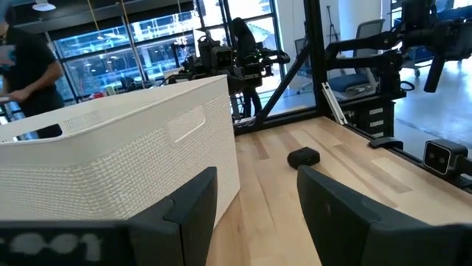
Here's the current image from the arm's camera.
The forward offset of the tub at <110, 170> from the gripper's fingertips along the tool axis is 8.5 centimeters.
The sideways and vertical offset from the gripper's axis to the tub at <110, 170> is 12.0 centimeters to the left and 4.3 centimeters down.
